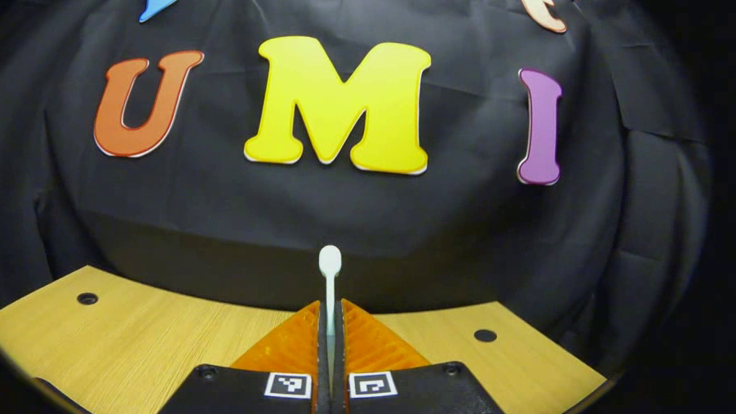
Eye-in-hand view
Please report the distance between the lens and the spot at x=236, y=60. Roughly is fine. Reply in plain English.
The range from the camera to the spot at x=236, y=60 is 395 millimeters.

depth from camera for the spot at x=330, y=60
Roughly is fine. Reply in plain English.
Looking through the camera, the spot at x=330, y=60 is about 433 millimeters away.

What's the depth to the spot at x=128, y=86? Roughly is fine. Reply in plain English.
The spot at x=128, y=86 appears at a camera distance of 333 millimeters.

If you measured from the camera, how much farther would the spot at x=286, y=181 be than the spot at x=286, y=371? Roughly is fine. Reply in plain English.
The additional distance from the camera to the spot at x=286, y=181, beyond the spot at x=286, y=371, is 385 millimeters.

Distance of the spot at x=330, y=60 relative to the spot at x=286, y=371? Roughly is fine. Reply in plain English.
The spot at x=286, y=371 and the spot at x=330, y=60 are 535 millimeters apart.

